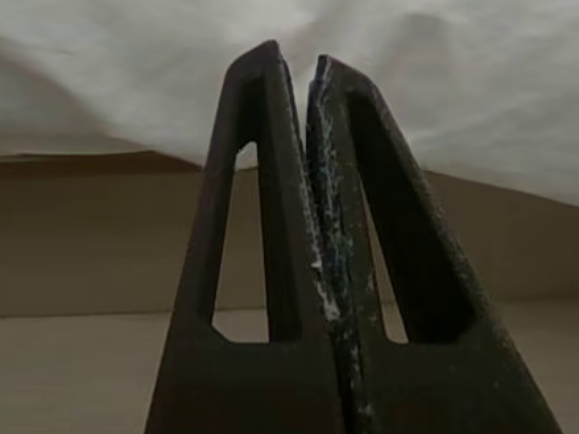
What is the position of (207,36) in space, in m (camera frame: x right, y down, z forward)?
(-0.043, -0.094, 0.436)

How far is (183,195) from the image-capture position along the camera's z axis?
2.424ft

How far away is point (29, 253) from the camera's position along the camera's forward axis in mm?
790

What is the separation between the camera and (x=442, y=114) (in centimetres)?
48.1

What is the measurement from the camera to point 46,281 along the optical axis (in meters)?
0.82

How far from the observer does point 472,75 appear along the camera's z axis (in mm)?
462

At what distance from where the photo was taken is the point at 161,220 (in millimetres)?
768

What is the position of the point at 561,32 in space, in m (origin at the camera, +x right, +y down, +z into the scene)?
(0.141, -0.097, 0.445)

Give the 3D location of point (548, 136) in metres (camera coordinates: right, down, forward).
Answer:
(0.145, -0.046, 0.489)

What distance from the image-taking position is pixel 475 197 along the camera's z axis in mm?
780

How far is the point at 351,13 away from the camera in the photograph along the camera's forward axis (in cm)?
45.8

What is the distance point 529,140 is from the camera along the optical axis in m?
0.49
